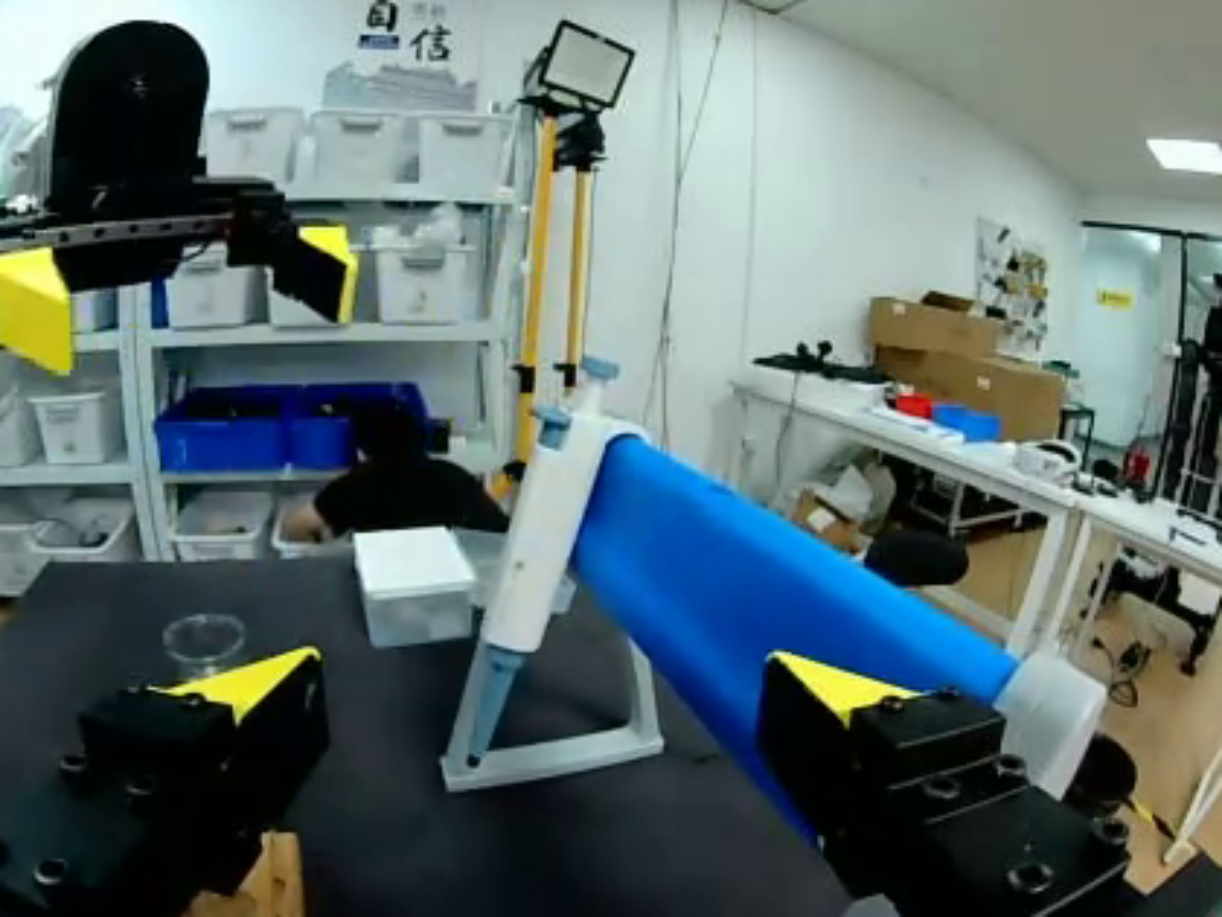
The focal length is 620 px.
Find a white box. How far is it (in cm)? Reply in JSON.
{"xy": [414, 572], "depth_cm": 56.8}
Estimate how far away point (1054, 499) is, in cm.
116.0
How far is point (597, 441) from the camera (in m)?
0.273
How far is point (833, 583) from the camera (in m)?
0.148
